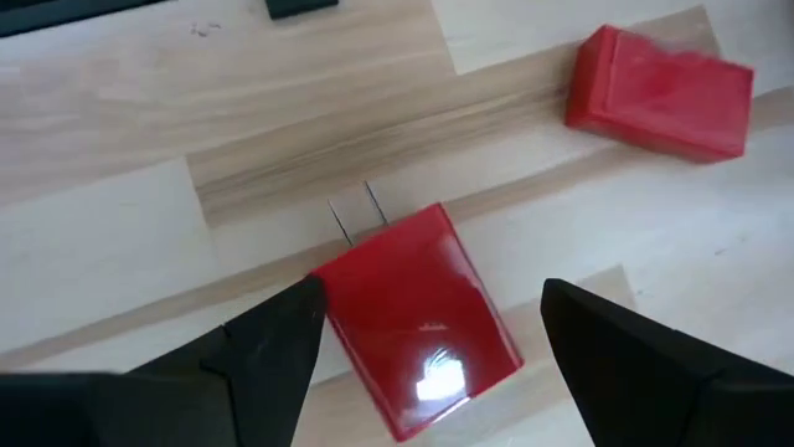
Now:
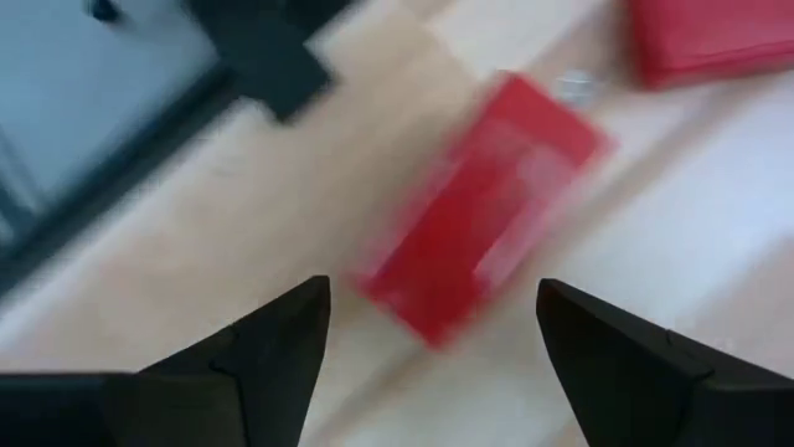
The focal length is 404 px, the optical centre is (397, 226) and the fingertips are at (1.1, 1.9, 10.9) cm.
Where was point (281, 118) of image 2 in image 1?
[273, 15]
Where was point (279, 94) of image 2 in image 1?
out of view
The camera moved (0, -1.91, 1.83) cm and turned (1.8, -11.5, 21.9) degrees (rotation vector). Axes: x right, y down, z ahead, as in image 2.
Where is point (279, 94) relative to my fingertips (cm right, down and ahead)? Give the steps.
In image 1: out of view, so can't triangulate
Depth by eye ≈ 13.0 cm
Right of the camera = (x − centre x) × depth ÷ focal length = (279 − 397) × 13.0 ÷ 404 = -3.8 cm
Down from the camera = (y − centre y) × depth ÷ focal length = (94 − 226) × 13.0 ÷ 404 = -4.2 cm
From the fingertips = (right, down, depth) − fingertips = (-3.8, -4.2, 13.0) − (1.1, 1.9, 10.9) = (-4.9, -6.1, 2.1) cm
Between the fingers? no
